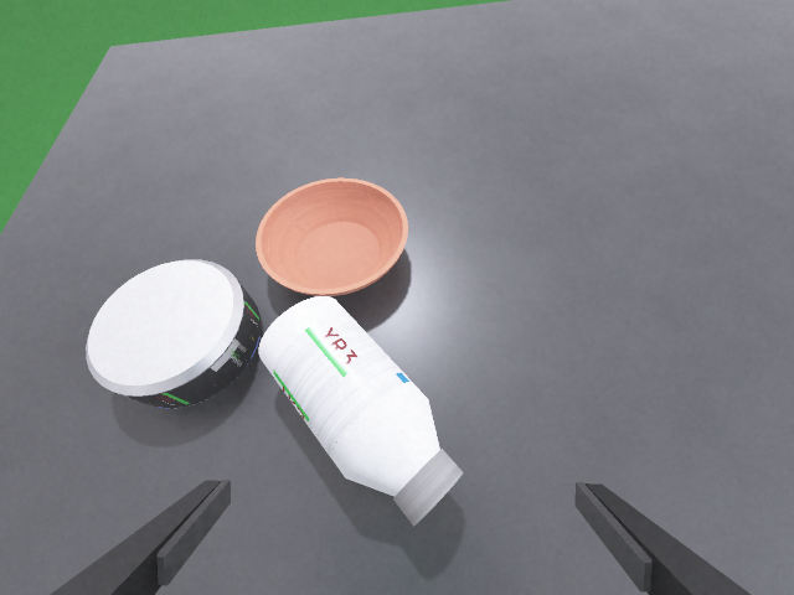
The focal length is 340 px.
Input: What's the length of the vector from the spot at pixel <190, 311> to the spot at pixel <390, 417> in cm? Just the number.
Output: 12.8
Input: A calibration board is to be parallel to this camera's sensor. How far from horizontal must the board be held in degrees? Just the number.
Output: 31
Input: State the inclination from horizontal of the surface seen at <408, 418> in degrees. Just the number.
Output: 38
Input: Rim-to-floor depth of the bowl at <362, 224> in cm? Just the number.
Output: 2.4
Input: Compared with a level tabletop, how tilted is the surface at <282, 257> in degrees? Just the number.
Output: 48
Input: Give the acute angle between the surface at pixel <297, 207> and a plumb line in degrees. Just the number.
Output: 33
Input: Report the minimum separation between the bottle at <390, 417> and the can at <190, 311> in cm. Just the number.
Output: 1.9
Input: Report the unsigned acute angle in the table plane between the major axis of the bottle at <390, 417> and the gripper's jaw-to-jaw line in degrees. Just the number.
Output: 48
